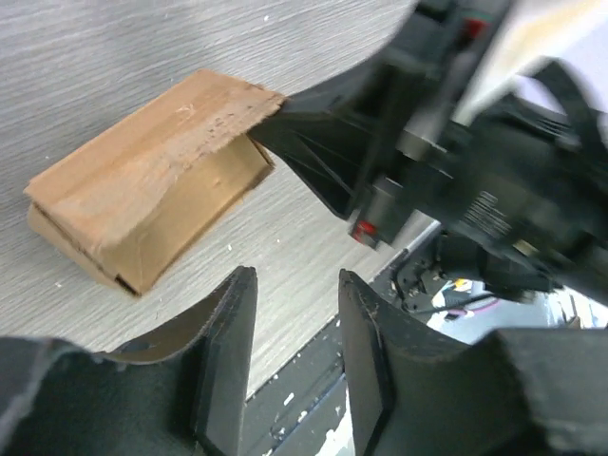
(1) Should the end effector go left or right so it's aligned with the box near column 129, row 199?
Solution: Hmm, left.
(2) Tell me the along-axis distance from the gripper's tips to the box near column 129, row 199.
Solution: Approx. 0.9 in.
